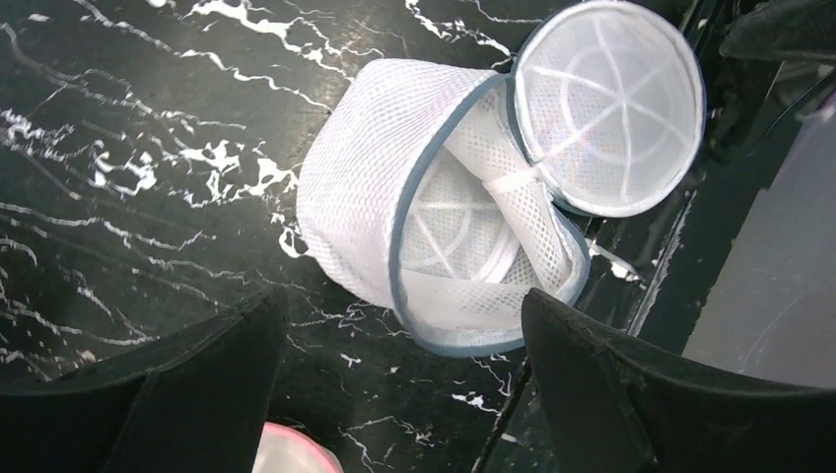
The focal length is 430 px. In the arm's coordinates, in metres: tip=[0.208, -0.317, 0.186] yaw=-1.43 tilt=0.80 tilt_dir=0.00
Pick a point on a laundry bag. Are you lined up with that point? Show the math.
Laundry bag: pixel (468, 160)
Where the gripper would land, going straight down: (394, 276)
Gap right in the picture ~ 0.056 m
Gap up in the picture ~ 0.057 m
Picture right, in the arm's axes = (cos(yaw), sin(yaw)) = (cos(-1.43), sin(-1.43)) = (0.140, -0.990)
Picture up, in the arm's axes = (-sin(yaw), cos(yaw)) = (0.990, 0.140)
Move = gap right * picture right + gap up * picture up = 0.056 * (0.140, -0.990) + 0.057 * (0.990, 0.140) = (0.064, -0.047) m
Goal = tip + move = (0.208, -0.317) + (0.064, -0.047) = (0.272, -0.364) m
Length of the move = sqrt(0.064**2 + (-0.047)**2) = 0.079 m
Lined up (within 0.02 m)? 0.079 >= 0.02, so no
